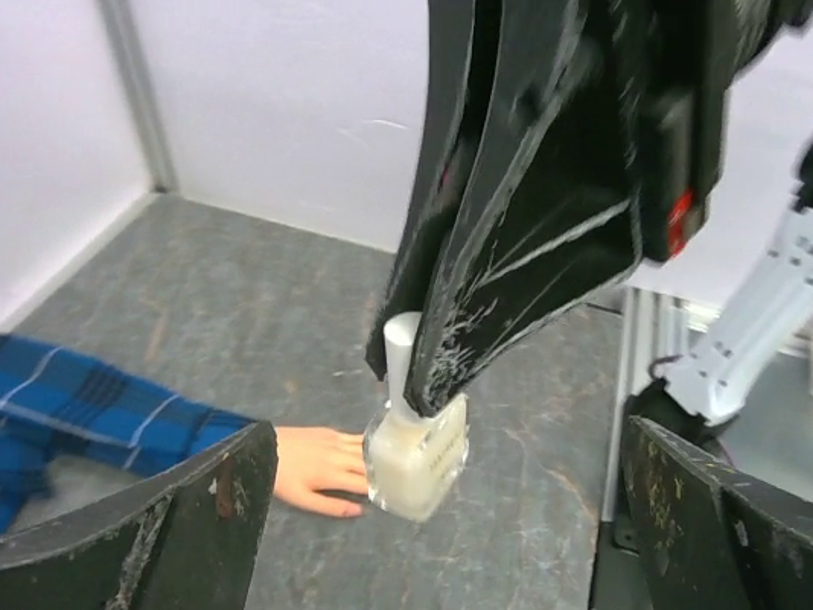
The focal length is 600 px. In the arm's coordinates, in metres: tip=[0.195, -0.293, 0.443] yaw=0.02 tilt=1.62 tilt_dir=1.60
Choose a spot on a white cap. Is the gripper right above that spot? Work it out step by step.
White cap: pixel (402, 327)
Going straight down, the gripper lands: below the image
Error right in the image ≈ -0.013 m
Error up in the image ≈ 0.030 m
Image right, in the arm's axes = (cos(yaw), sin(yaw)) = (cos(0.02), sin(0.02)) = (1.000, 0.020)
Image up, in the arm's axes = (-sin(yaw), cos(yaw)) = (-0.020, 1.000)
Move = error right * image right + error up * image up = -0.013 * (1.000, 0.020) + 0.030 * (-0.020, 1.000) = (-0.014, 0.030) m
Target = tip + move = (0.195, -0.293) + (-0.014, 0.030) = (0.181, -0.263) m
Length of the move = sqrt((-0.014)^2 + 0.030^2) = 0.033 m
Lined up (within 0.02 m)? 0.033 >= 0.02, so no
